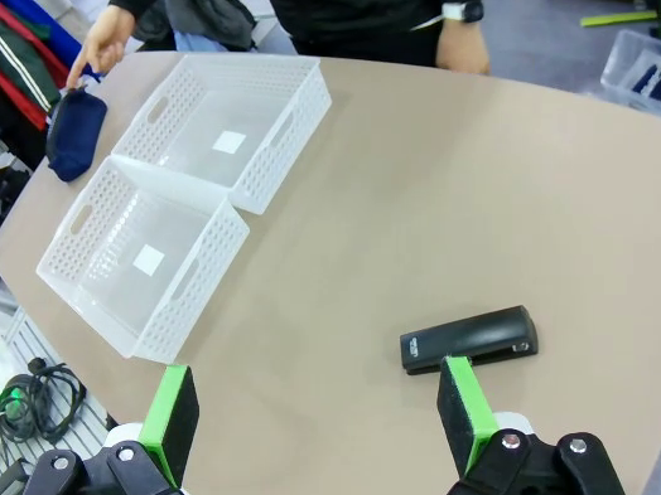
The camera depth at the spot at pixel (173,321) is 19.2 inches.
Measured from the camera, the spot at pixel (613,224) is 15.3 inches away.
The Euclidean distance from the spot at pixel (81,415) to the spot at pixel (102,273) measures 11.6 inches.
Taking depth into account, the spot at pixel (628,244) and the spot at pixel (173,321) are 19.0 inches apart.
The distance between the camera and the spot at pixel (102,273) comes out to 24.9 inches.
